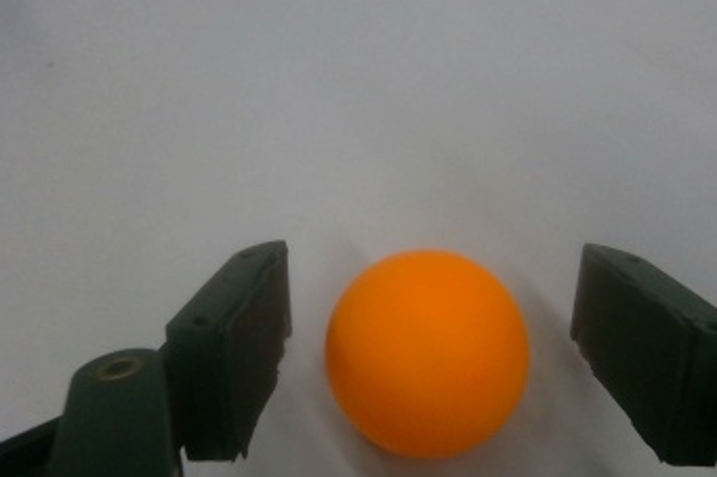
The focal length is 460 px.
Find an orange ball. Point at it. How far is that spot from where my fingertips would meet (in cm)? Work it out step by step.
Where the fingertips would meet: pixel (426, 266), depth ≈ 11.2 cm
Orange ball: pixel (404, 396), depth ≈ 8.2 cm
Forward = object depth − fingertip depth = 8.2 − 11.2 = -3.0 cm
Right of the fingertips ≈ -0.6 cm
Down from the fingertips ≈ 2.2 cm
Straight-line distance = √(forward² + right² + down²) = √((-3.0)² + (-0.6)² + 2.2²) = 3.8 cm
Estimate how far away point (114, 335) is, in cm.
12.1
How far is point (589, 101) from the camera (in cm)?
15.0
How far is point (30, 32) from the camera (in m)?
0.177
